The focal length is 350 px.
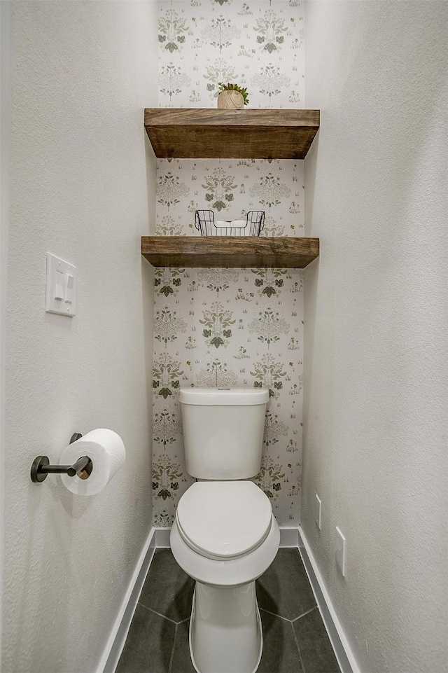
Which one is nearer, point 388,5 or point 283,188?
point 388,5

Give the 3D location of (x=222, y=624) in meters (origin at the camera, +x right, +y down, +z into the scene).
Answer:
(-0.01, 0.89, 1.08)

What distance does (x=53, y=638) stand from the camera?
0.74 meters

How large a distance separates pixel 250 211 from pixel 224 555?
4.35 feet

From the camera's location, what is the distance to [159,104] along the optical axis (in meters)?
1.72

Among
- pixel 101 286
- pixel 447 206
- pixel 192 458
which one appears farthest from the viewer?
pixel 192 458

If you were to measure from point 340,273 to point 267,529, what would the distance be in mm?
857

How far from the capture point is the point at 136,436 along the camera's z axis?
4.58ft

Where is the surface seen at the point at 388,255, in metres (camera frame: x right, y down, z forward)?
(0.40, -0.20, 0.84)

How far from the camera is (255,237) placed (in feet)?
4.72

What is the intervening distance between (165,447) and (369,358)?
1136mm

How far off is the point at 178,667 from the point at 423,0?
5.95ft

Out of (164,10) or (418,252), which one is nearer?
(418,252)

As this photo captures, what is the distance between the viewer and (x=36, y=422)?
66cm

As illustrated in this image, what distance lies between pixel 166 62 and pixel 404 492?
2.04 metres

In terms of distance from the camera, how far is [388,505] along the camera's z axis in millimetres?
825

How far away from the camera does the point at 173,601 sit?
134 centimetres

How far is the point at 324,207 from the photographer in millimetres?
1377

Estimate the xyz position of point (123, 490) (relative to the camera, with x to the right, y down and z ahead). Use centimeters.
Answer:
(-35, 53, 121)

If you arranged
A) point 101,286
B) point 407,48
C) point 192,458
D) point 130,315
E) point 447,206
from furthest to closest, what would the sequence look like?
point 192,458 > point 130,315 > point 101,286 > point 407,48 > point 447,206

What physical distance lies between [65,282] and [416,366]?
758mm

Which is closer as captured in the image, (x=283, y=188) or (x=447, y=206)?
(x=447, y=206)

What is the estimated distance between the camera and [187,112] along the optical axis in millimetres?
1460
